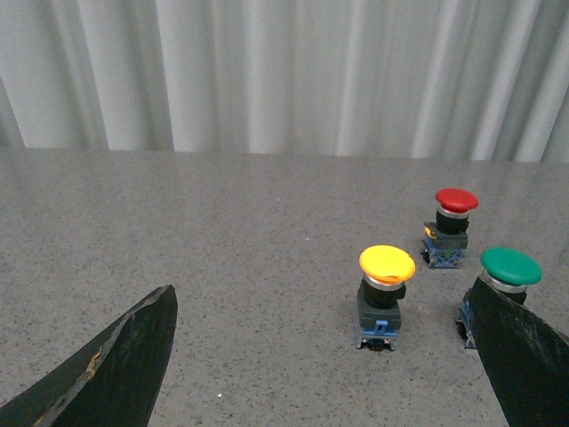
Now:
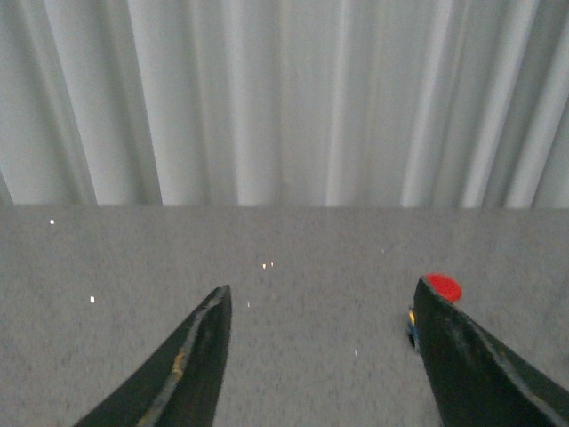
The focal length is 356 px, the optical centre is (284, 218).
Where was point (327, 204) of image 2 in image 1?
[338, 153]
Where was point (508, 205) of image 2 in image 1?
[519, 159]
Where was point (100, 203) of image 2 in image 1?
[111, 147]
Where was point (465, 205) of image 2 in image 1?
[475, 156]
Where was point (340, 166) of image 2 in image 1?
[353, 114]
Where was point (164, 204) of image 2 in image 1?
[176, 150]
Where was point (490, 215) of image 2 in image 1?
[500, 166]
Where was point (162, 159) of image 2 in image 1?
[175, 103]
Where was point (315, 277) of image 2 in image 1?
[328, 209]
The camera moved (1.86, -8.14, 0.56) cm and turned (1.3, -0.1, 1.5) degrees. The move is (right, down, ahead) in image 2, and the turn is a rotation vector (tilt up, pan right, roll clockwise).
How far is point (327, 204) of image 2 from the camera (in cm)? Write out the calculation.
Match in image 1: (338, 153)
Lens distortion: small
Corrected for the turn = (338, 153) rotated by (-1.3, 0.1, -1.5) degrees = (337, 160)
Disparity in y = 160 - 204 = -44 px
Pixels from centre = 160 - 218 = -58 px
Depth = (focal length * move down - pixels from centre * move ahead) / disparity = (356 * (-8.14) - (-58) * 0.56) / (-44) = (-2897.84 - (-32.48)) / (-44) = -2865.36 / (-44) = 65.1 cm
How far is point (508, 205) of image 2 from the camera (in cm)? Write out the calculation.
Match in image 1: (519, 159)
Lens distortion: small
Corrected for the turn = (519, 159) rotated by (-1.3, 0.1, -1.5) degrees = (518, 161)
Disparity in y = 161 - 205 = -44 px
Pixels from centre = 161 - 218 = -57 px
Depth = (focal length * move down - pixels from centre * move ahead) / disparity = (356 * (-8.14) - (-57) * 0.56) / (-44) = (-2897.84 - (-31.92)) / (-44) = -2865.92 / (-44) = 65.1 cm
